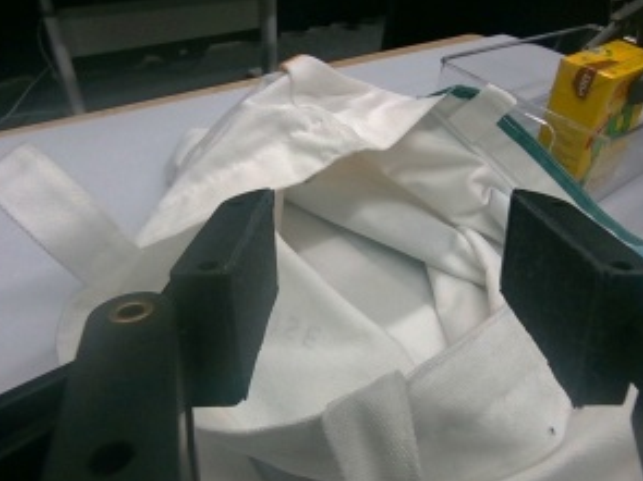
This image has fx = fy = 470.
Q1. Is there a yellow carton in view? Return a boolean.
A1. true

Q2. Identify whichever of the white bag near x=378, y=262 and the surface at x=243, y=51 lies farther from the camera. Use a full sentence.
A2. Ranking the white bag near x=378, y=262 and the surface at x=243, y=51 by depth, the farther comes out as the surface at x=243, y=51.

